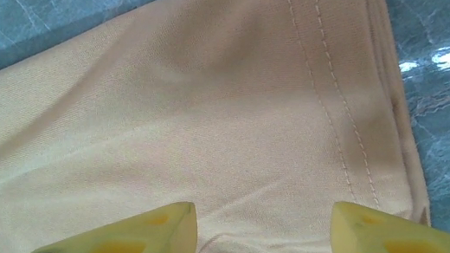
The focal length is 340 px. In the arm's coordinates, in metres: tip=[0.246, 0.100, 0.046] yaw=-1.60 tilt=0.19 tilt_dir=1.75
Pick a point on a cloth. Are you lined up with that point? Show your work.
Cloth: pixel (242, 96)
Where the gripper would land: (275, 163)
Offset right in the picture ≈ -0.011 m
Offset up in the picture ≈ 0.025 m
Picture right, in the arm's axes = (cos(yaw), sin(yaw)) = (cos(-1.60), sin(-1.60)) = (-0.029, -1.000)
Picture up, in the arm's axes = (-sin(yaw), cos(yaw)) = (1.000, -0.029)
Move = offset right × picture right + offset up × picture up = -0.011 × (-0.029, -1.000) + 0.025 × (1.000, -0.029) = (0.025, 0.010) m
Goal = tip + move = (0.246, 0.100) + (0.025, 0.010) = (0.271, 0.110) m
Distance to move = √(0.025² + 0.010²) = 0.027 m
Lined up (within 0.02 m)? 0.027 ≥ 0.02, so no
